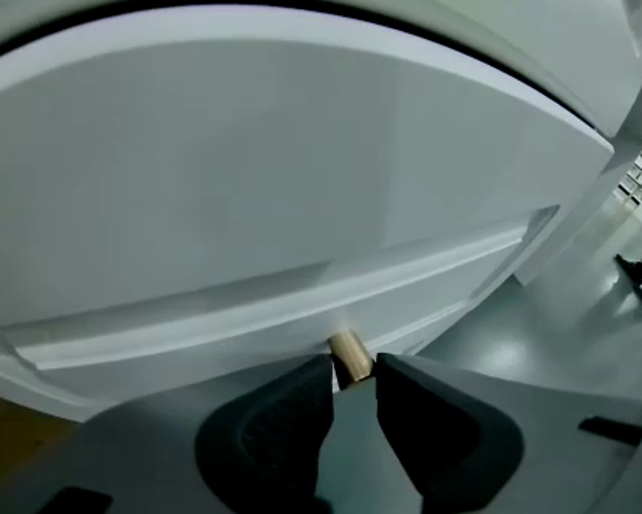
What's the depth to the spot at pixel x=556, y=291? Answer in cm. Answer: 67.5
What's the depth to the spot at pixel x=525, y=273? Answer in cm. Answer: 65.0
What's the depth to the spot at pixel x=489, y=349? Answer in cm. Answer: 53.6
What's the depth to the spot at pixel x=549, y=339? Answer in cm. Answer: 54.8
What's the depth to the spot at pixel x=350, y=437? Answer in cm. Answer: 44.1
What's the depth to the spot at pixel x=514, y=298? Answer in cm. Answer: 64.6
